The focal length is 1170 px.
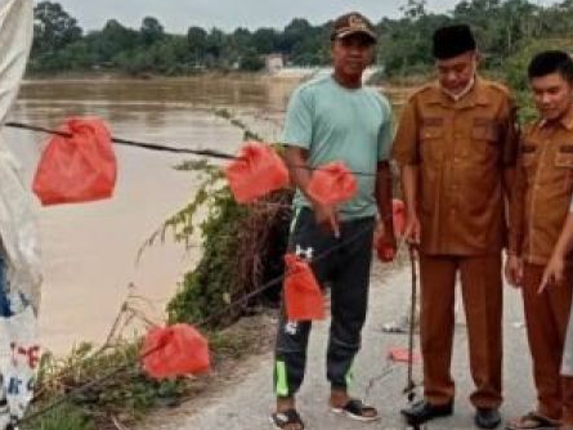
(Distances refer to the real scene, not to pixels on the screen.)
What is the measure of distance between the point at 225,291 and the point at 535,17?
44.4ft

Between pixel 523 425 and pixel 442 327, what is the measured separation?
537 mm

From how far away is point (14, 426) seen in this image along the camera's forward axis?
2.53 meters

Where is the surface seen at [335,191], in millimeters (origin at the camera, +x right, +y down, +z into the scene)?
(196, -94, 4651)

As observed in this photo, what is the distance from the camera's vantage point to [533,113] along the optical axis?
13473 millimetres

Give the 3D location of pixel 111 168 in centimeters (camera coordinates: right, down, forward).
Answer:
(-40, -11, 271)

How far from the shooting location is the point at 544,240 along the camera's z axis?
461 centimetres

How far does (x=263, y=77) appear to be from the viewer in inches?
2379

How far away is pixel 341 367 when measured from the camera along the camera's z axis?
5187mm

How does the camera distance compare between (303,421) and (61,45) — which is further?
(61,45)

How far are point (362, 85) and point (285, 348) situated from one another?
1.17 meters

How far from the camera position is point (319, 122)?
487 centimetres

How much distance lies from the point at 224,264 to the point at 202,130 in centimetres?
2217

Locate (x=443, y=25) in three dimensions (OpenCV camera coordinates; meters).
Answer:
(0.64, -0.77, 4.78)

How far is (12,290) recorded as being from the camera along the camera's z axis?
2493mm

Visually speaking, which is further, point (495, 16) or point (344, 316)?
point (495, 16)

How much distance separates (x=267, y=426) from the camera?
16.7 feet

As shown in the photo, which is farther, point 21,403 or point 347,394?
point 347,394

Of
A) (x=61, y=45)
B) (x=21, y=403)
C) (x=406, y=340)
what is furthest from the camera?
(x=61, y=45)

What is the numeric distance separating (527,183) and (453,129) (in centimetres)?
37

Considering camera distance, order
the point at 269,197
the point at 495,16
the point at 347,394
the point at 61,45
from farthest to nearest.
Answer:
the point at 61,45
the point at 495,16
the point at 269,197
the point at 347,394

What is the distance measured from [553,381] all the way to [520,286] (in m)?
0.42

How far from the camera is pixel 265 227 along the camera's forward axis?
26.2 ft
